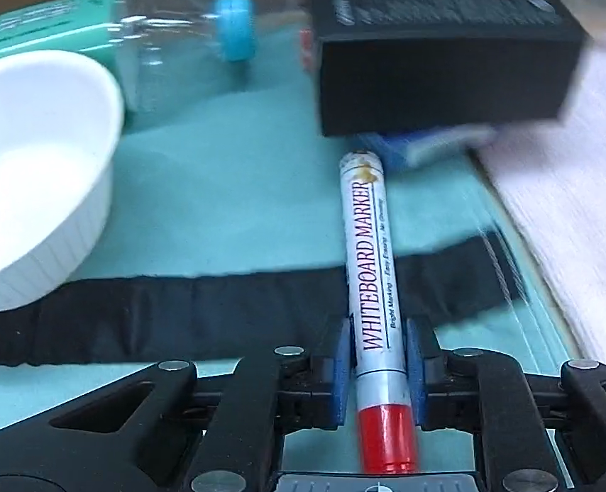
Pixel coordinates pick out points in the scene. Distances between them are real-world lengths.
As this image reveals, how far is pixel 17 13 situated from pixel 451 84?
203 millimetres

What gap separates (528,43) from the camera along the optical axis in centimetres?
17.0

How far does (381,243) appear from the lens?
0.161m

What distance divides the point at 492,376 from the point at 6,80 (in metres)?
0.214

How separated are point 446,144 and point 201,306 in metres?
0.112

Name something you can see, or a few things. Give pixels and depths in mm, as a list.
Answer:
- teal-labelled bottle [98, 41]: 205 mm
- teal cloth [226, 211]: 208 mm
- black box [438, 34]: 167 mm
- white whiteboard marker [372, 261]: 155 mm

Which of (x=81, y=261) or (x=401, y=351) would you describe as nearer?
(x=401, y=351)

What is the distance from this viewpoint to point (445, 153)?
0.698 ft

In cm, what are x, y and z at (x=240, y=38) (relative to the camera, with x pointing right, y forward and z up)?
(-3.0, 23.4, 9.4)

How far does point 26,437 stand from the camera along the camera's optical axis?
0.073m

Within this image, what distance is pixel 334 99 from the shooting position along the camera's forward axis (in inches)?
7.11

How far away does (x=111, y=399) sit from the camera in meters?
0.092

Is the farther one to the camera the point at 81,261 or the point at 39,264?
the point at 81,261

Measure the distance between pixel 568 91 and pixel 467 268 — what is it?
3.17 inches

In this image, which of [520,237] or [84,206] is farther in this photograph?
[520,237]

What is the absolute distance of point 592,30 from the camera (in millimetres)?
257

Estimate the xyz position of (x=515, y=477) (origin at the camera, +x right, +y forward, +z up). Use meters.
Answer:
(0.027, 0.063, -0.032)

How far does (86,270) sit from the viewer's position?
19.3 cm
